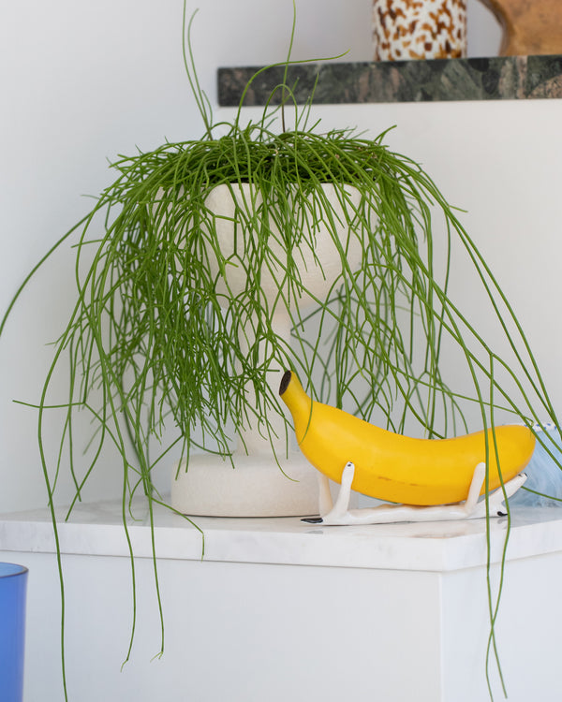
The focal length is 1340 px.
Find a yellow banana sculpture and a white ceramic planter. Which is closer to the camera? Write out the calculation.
Yellow banana sculpture: pixel (401, 453), depth ≈ 98.1 cm
White ceramic planter: pixel (256, 453), depth ≈ 109.6 cm
Comparison: 98.1 < 109.6
Answer: yellow banana sculpture
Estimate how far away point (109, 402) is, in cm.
119.9
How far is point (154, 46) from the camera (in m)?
1.266
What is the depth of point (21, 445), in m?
1.095
